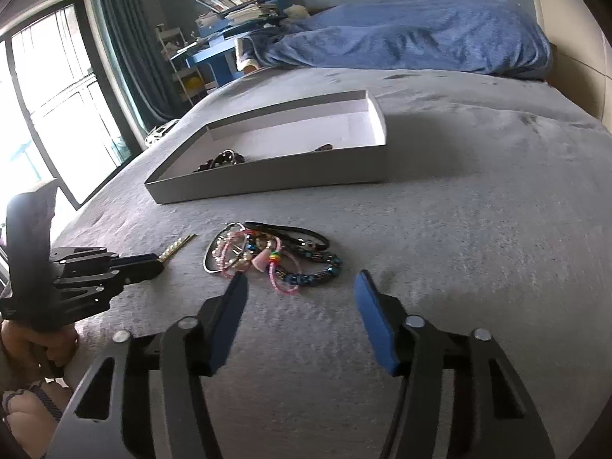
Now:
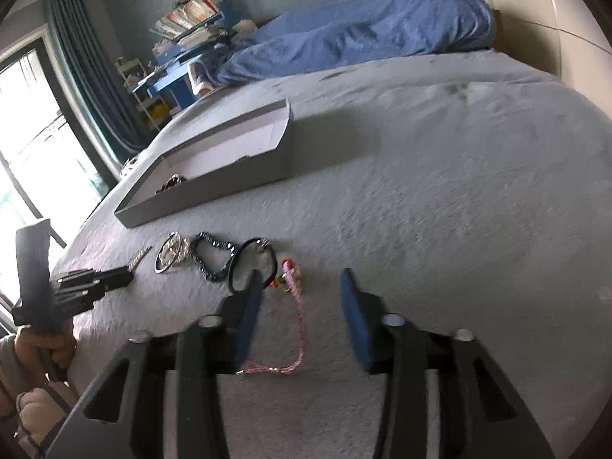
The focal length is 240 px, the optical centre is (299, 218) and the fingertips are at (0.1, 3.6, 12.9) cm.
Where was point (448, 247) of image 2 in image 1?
[555, 292]
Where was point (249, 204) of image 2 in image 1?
[339, 205]
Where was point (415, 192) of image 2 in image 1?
[524, 228]
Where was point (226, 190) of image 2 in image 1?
[302, 181]
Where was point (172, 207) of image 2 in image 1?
[223, 189]
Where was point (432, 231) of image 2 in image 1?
[542, 273]
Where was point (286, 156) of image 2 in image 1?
[382, 156]
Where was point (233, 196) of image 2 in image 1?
[312, 191]
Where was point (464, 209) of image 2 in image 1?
[562, 255]
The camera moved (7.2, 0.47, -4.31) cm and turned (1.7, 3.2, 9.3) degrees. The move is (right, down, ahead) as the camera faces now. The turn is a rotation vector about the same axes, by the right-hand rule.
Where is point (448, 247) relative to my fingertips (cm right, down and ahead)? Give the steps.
In image 1: (555, 292)
Lens distortion: too large to triangulate
Estimated depth ≈ 13.1 cm
Right of the camera ≈ 9.5 cm
Down from the camera ≈ 1.9 cm
Offset = (right, down, depth) - fingertips = (9.5, 1.9, 13.1) - (0.1, 3.6, 12.9) = (9.4, -1.7, 0.2) cm
Between the fingers? no
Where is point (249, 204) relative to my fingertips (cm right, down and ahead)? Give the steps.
In image 1: (339, 205)
Lens distortion: small
With the camera's turn undone = (339, 205) rotated by (-1.7, -3.2, -9.3) degrees = (323, 207)
Shift in x = 323 - 249 = 74 px
Pixels from centre = 323 - 299 = 24 px
Depth = (focal length · move right - pixels from centre · move ahead) / shift = (240 · 7.2 - 24 · (-4.31)) / 74 = (1728 - (-103.44)) / 74 = 1831.44 / 74 = 24.7 cm
Right of the camera = (x - centre x) · depth / focal length = (249 - 299) · 24.7 / 240 = -5.1 cm
Down from the camera = (y - centre y) · depth / focal length = (204 - 218) · 24.7 / 240 = -1.4 cm
Offset = (right, down, depth) - fingertips = (-5.1, -1.4, 24.7) - (0.1, 3.6, 12.9) = (-5.2, -5.0, 11.8) cm
Between the fingers? no
